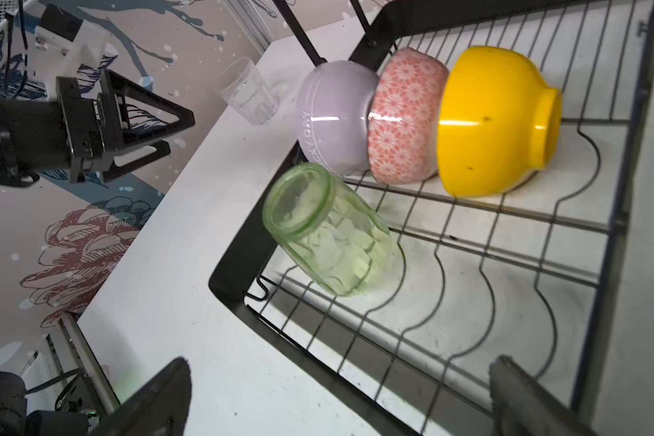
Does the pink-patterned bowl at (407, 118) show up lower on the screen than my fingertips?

No.

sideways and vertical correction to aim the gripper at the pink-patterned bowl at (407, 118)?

I'd say 53 millimeters right and 37 millimeters up.

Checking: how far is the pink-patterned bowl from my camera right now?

That's 227 millimeters.

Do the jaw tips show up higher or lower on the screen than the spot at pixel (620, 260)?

In the photo, the jaw tips appear lower than the spot at pixel (620, 260).

